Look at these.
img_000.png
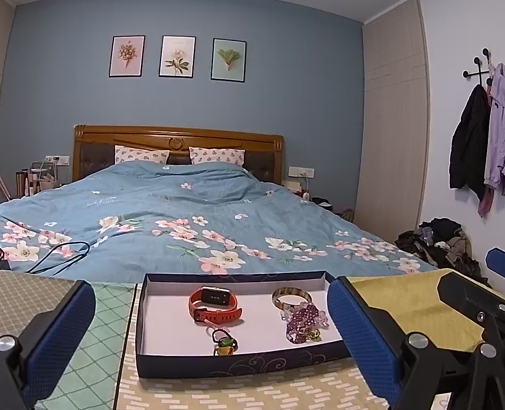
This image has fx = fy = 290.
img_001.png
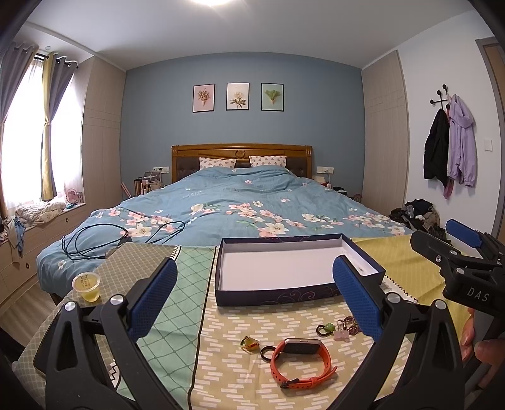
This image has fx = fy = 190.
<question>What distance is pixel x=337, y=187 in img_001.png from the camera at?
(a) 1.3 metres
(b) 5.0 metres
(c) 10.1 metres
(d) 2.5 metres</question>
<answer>(d)</answer>
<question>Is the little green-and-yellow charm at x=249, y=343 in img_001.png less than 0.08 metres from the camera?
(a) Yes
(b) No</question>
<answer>(b)</answer>
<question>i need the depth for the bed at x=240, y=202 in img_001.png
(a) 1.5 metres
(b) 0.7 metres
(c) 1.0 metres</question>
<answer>(c)</answer>
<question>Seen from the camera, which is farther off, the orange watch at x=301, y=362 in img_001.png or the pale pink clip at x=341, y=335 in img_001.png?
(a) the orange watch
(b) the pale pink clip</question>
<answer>(b)</answer>
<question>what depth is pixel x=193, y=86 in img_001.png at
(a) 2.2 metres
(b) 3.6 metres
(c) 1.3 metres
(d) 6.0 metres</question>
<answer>(a)</answer>
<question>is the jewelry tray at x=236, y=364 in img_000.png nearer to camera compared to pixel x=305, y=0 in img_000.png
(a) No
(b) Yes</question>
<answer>(b)</answer>
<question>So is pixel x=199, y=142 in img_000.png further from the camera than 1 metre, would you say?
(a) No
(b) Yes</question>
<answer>(b)</answer>
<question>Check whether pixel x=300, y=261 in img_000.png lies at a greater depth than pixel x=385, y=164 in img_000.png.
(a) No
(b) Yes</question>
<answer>(a)</answer>
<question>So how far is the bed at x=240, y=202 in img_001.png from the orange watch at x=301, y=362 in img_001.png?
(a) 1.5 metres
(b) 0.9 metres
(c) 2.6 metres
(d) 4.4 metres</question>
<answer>(b)</answer>
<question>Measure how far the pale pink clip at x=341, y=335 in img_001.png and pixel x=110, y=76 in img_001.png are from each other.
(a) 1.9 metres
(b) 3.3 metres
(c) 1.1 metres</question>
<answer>(b)</answer>
